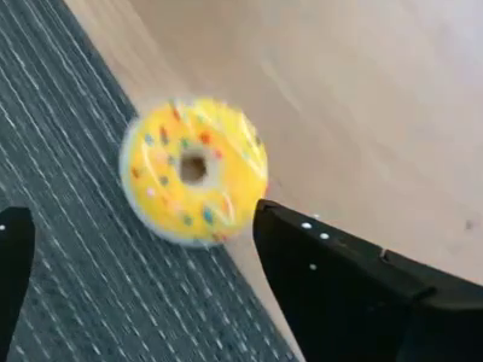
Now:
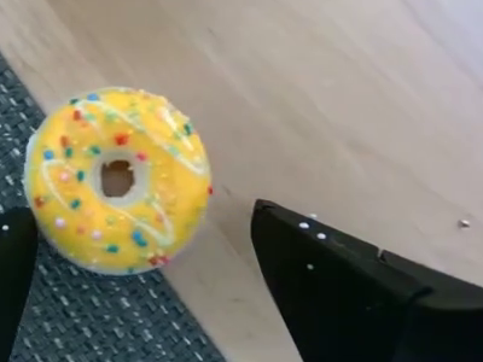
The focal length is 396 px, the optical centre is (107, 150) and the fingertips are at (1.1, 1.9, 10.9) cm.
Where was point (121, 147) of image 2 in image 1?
[204, 144]
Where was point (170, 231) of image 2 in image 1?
[232, 215]
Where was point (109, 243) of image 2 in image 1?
[185, 216]
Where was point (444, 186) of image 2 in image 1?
[457, 191]
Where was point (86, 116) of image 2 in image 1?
[182, 115]
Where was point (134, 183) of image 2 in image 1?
[207, 175]
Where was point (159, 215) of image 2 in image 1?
[226, 201]
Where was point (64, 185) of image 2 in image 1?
[157, 164]
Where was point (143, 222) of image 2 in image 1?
[212, 205]
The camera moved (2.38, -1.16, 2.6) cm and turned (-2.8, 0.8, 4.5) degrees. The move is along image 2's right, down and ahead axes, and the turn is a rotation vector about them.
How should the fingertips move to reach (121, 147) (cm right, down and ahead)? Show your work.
Match in image 1: (204, 144)
Lens distortion: small
Corrected for the turn = (204, 144) rotated by (2.8, -0.8, -4.5) degrees = (197, 117)
Shift in x = 197 - 121 = 76 px
Pixels from centre = 197 - 107 = 90 px
Depth = (focal length * move right - pixels from centre * move ahead) / shift = (396 * 2.38 - 90 * 2.6) / 76 = (942.48 - 234) / 76 = 708.48 / 76 = 9.3 cm
Right of the camera = (x - centre x) * depth / focal length = (121 - 107) * 9.3 / 396 = 0.3 cm
Down from the camera = (y - centre y) * depth / focal length = (147 - 150) * 9.3 / 396 = -0.1 cm
Offset = (right, down, depth) - fingertips = (0.3, -0.1, 9.3) - (1.1, 1.9, 10.9) = (-0.8, -2.0, -1.6) cm
If I closed now, would that point be between the fingertips? no
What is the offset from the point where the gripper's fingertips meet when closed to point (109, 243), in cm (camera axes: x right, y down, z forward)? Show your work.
Match in image 1: (185, 216)
Lens distortion: small
Corrected for the turn = (185, 216) rotated by (2.8, -0.8, -4.5) degrees = (183, 190)
Shift in x = 183 - 109 = 74 px
Pixels from centre = 183 - 107 = 76 px
Depth = (focal length * move right - pixels from centre * move ahead) / shift = (396 * 2.38 - 76 * 2.6) / 74 = (942.48 - 197.6) / 74 = 744.88 / 74 = 10.1 cm
Right of the camera = (x - centre x) * depth / focal length = (109 - 107) * 10.1 / 396 = 0.1 cm
Down from the camera = (y - centre y) * depth / focal length = (243 - 150) * 10.1 / 396 = 2.4 cm
Offset = (right, down, depth) - fingertips = (0.1, 2.4, 10.1) - (1.1, 1.9, 10.9) = (-1.0, 0.5, -0.8) cm
If I closed now, would that point be between the fingertips? yes
